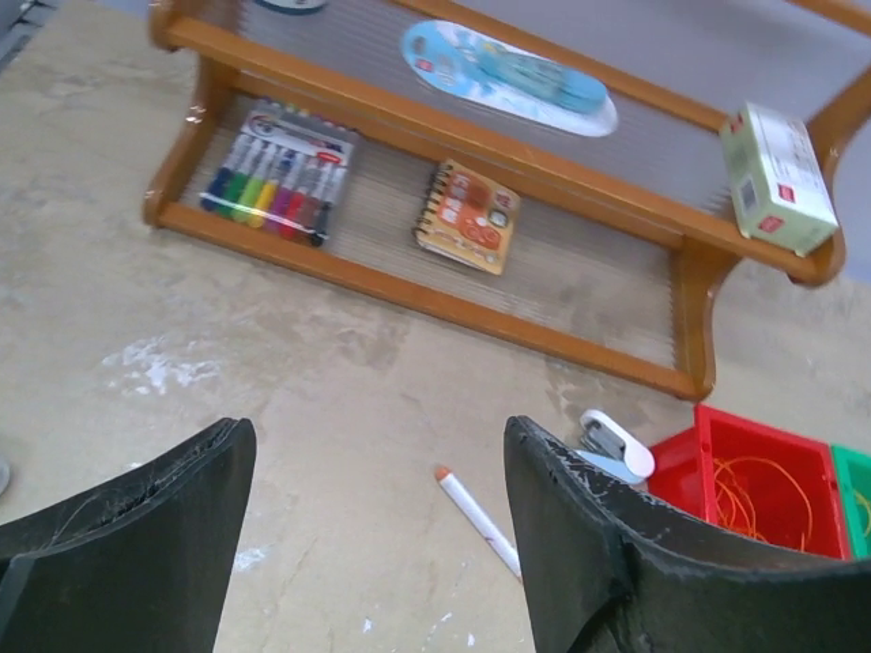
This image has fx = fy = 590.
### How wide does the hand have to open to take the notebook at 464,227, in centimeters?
8.4

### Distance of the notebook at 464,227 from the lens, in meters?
0.522

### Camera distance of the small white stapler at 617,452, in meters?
0.466

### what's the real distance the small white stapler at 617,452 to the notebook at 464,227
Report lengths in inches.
9.0

